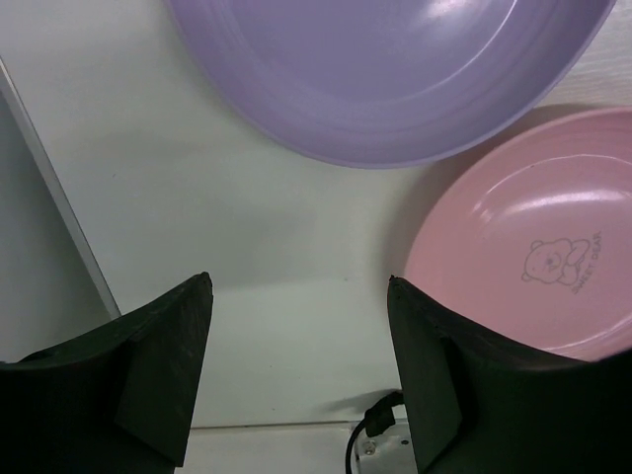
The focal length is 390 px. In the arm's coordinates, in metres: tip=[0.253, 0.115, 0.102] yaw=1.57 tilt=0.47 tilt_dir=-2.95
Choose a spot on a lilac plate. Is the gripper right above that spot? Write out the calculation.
Lilac plate: at (395, 70)
Where the gripper would land: (322, 204)
Gap right in the picture: about 0.038 m
Gap up in the picture: about 0.076 m
Picture right, in the arm's axes = (cos(yaw), sin(yaw)) = (cos(1.57), sin(1.57)) = (0.001, 1.000)
Picture up, in the arm's axes = (-sin(yaw), cos(yaw)) = (-1.000, 0.001)
Move = gap right * picture right + gap up * picture up = 0.038 * (0.001, 1.000) + 0.076 * (-1.000, 0.001) = (-0.076, 0.038) m
New position = tip + move = (0.253, 0.115) + (-0.076, 0.038) = (0.177, 0.153) m
Distance to move = sqrt((-0.076)^2 + 0.038^2) = 0.085 m
Lined up (within 0.02 m)? 0.085 >= 0.02, so no
